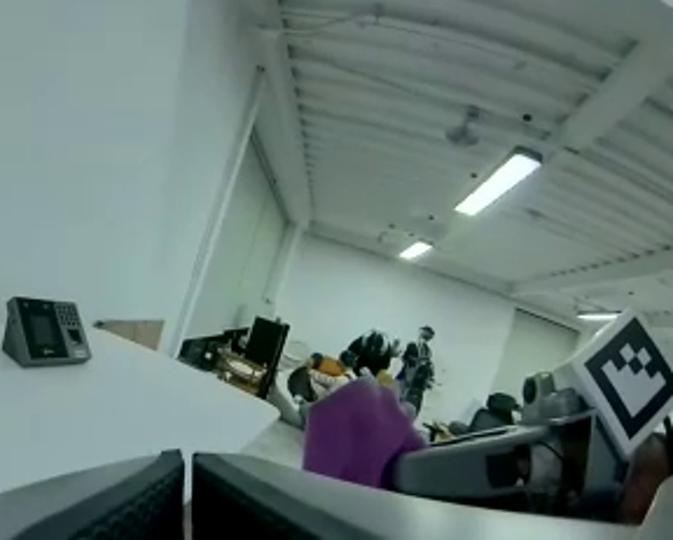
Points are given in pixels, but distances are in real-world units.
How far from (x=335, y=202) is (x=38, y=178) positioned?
4320 millimetres

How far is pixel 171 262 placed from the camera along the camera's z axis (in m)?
1.658

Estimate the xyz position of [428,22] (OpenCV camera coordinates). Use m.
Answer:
(0.600, -1.331, 1.869)

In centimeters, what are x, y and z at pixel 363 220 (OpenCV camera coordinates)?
(39.0, -69.4, 529.2)

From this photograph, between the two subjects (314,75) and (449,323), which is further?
(449,323)

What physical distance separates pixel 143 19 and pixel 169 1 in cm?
19.6

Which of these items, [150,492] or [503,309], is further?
[503,309]

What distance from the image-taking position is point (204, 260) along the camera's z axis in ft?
6.617

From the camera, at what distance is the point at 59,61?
645mm

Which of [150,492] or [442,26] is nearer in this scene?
[150,492]

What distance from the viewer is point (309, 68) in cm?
249.5

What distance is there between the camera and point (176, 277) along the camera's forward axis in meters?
1.758

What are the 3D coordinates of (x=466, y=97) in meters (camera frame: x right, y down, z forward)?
(0.923, -1.127, 2.409)

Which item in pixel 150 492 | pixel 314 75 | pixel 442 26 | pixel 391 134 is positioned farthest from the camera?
pixel 391 134

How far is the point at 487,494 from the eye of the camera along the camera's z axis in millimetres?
202

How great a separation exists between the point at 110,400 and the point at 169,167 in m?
1.195

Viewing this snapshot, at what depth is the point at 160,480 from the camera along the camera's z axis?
0.242 ft

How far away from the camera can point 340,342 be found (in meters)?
4.718

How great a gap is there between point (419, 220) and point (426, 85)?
2387mm

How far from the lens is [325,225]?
17.130ft

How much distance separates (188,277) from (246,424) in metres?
1.502

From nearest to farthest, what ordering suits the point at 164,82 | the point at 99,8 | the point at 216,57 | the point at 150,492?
the point at 150,492
the point at 99,8
the point at 164,82
the point at 216,57

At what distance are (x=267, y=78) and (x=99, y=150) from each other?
171.2cm
